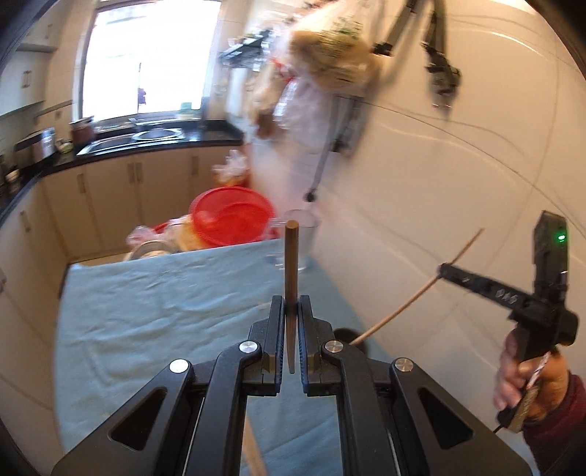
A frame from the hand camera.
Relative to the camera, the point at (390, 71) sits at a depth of 0.40 m.
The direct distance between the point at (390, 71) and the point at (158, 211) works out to 1.49 m.
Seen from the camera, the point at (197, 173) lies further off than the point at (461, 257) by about 0.95 m.
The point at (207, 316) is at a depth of 0.43 m.
